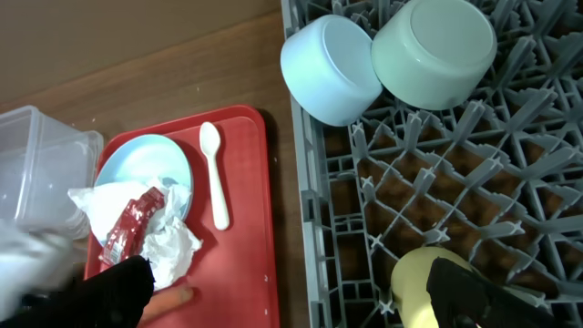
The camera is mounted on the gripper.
Query: If this photo were rotated 90 degrees counterclockwise, would the mint bowl at (433, 50) end up nearer the top or bottom? Format: JSON
Result: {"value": "top"}
Query: Suppose the robot wants the pale-blue plate at (146, 159) dead centre in its view. Should it rotate the camera right or left? Format: JSON
Result: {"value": "left"}
